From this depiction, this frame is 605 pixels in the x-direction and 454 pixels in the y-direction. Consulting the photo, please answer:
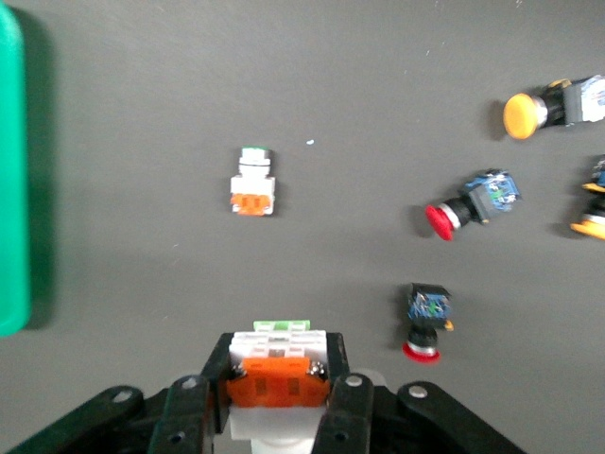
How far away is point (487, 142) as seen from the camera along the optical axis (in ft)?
1.130

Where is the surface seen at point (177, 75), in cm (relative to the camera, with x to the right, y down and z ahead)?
(-11.9, -14.5, 34.0)

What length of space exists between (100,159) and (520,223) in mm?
423

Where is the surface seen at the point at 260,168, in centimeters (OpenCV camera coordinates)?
(-4.1, -5.7, 33.8)

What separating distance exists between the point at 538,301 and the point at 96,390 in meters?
0.512

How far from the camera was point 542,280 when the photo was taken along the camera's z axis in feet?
1.240

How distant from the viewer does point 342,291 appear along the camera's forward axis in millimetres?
390

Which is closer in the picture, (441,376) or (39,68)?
(39,68)

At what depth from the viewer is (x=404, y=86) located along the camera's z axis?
0.335 meters

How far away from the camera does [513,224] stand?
364mm

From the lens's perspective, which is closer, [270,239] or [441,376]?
[270,239]

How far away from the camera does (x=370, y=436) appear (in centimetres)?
9.4

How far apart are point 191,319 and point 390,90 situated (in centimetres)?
31.4

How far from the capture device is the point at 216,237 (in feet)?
1.247

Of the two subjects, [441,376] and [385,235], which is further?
[441,376]

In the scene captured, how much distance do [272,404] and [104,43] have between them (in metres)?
0.356

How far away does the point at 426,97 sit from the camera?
1.104 ft
